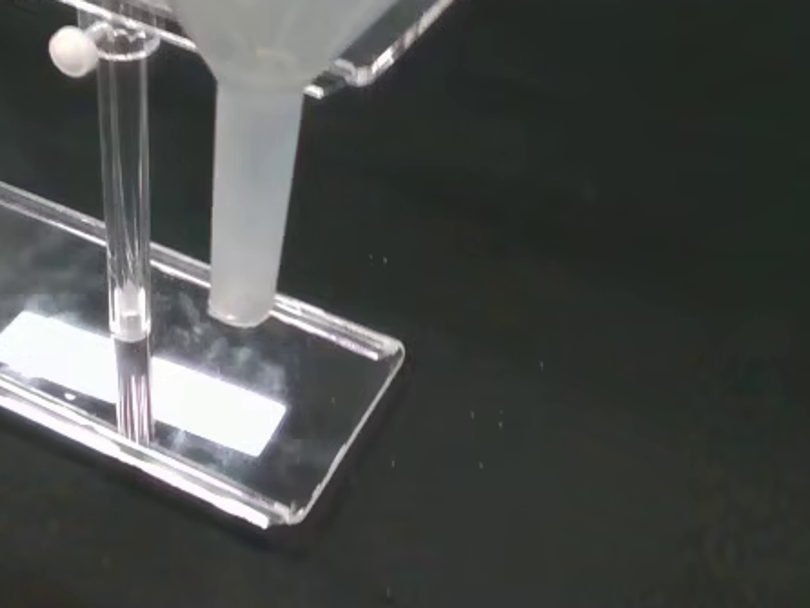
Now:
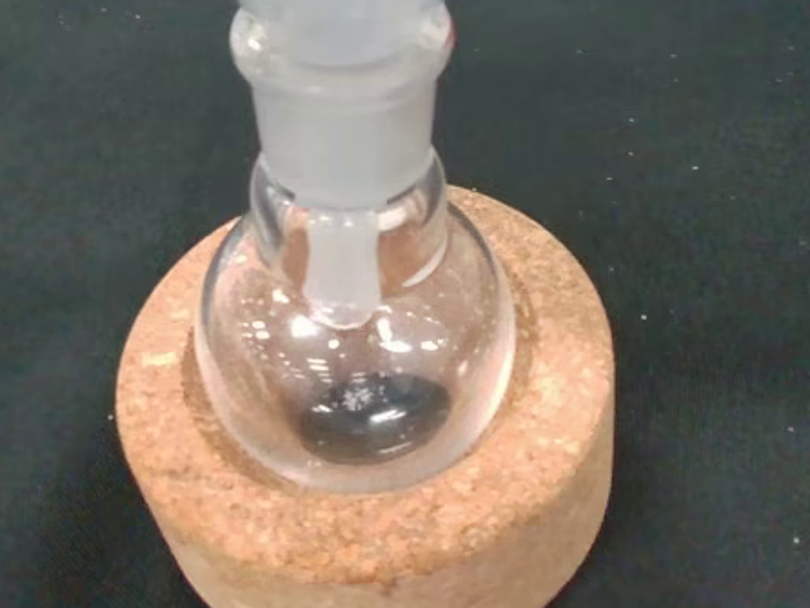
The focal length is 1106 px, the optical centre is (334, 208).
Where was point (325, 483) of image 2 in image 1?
out of view
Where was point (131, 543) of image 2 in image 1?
out of view
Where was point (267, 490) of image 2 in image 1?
out of view
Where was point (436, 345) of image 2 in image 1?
out of view
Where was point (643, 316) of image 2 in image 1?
out of view
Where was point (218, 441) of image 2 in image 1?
out of view
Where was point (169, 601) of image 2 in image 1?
out of view
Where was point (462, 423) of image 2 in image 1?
out of view
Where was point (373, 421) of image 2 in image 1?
out of view
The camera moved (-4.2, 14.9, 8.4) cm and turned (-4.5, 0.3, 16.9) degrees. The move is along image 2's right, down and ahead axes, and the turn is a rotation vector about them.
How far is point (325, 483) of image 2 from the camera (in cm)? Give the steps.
In image 1: out of view, so can't triangulate
Depth by eye ≈ 15.6 cm
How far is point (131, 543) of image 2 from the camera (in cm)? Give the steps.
In image 1: out of view, so can't triangulate
Depth by eye ≈ 19.0 cm
